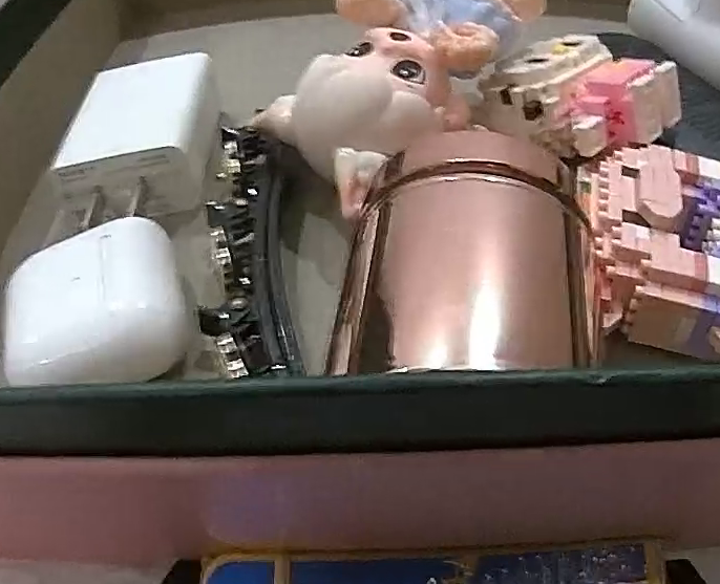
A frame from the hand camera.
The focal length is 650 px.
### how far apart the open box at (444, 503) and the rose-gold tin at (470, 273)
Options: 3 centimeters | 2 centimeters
3 centimeters

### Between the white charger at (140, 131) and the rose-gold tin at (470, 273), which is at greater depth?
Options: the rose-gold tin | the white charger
the white charger

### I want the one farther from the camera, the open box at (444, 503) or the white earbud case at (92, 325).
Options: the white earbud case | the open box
the white earbud case

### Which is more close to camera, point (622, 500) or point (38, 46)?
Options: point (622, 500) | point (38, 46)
point (622, 500)

